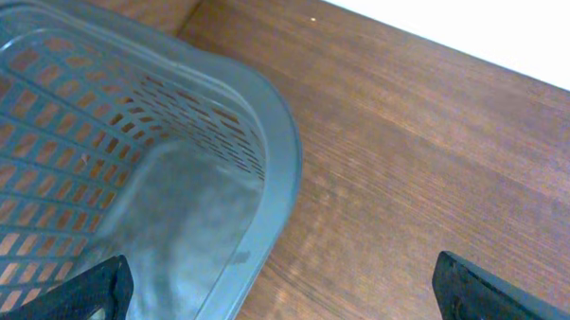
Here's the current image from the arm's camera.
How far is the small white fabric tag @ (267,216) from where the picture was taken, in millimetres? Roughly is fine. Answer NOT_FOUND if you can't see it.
NOT_FOUND
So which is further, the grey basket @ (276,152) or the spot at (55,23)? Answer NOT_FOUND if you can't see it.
The spot at (55,23).
